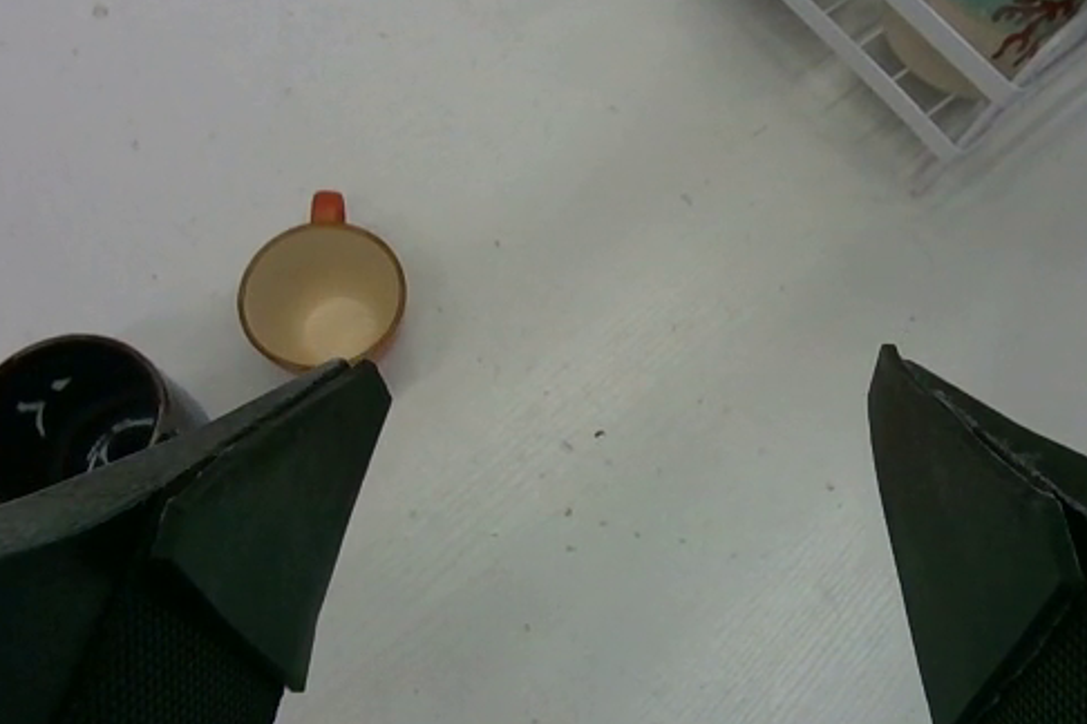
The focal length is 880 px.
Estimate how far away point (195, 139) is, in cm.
42.4
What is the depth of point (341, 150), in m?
0.436
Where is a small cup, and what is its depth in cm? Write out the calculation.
Location: (325, 287)
Endpoints: (265, 354), (383, 241)
Apparent size = √((383 - 265)² + (354 - 241)²) = 163 px
Real size ≈ 6.4 cm
Depth = focal length × real size / apparent size = 880 × 6.4 / 163 = 34.6 cm
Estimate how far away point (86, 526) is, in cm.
7.9
